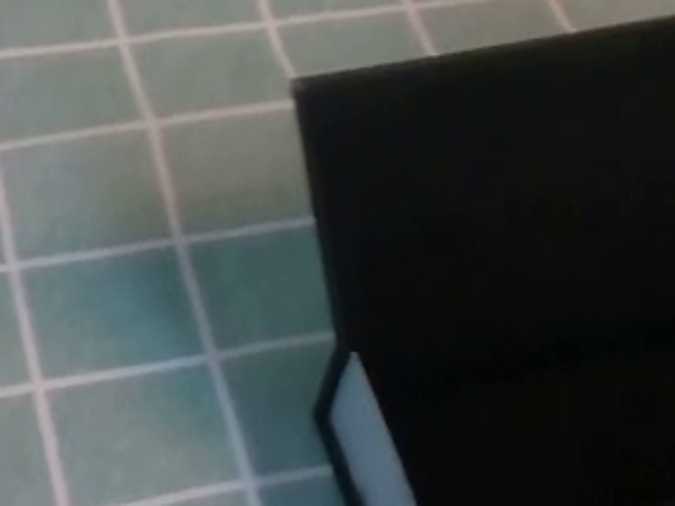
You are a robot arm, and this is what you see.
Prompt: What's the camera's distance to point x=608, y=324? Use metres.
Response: 0.377 metres.

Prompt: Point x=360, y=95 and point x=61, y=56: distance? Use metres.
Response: 0.132 metres.

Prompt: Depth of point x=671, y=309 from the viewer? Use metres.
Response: 0.383 metres.

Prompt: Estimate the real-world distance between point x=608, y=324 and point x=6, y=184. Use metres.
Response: 0.177 metres.

